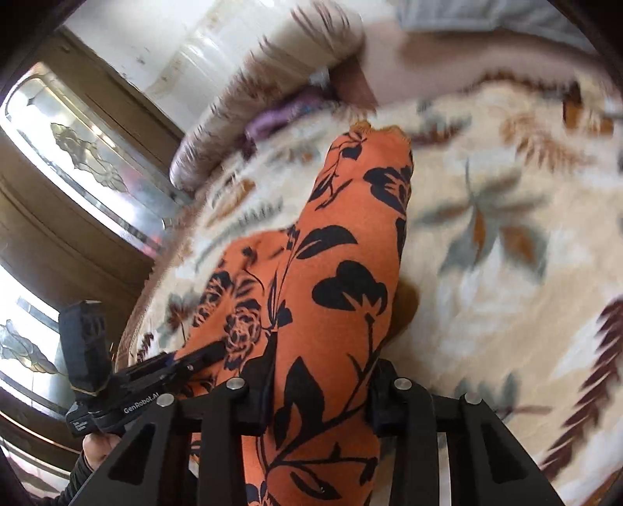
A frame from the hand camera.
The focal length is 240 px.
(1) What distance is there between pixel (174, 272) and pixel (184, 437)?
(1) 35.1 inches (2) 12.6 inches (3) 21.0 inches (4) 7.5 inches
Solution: 3
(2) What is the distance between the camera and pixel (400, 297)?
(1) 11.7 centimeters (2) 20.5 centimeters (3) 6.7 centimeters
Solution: 2
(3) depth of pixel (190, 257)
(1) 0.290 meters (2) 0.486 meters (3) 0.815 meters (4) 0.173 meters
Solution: 2
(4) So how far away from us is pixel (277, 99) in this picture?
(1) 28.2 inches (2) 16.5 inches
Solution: 2
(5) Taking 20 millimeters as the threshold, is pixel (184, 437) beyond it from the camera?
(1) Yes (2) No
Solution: 1
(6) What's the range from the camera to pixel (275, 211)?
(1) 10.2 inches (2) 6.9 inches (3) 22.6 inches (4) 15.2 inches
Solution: 4
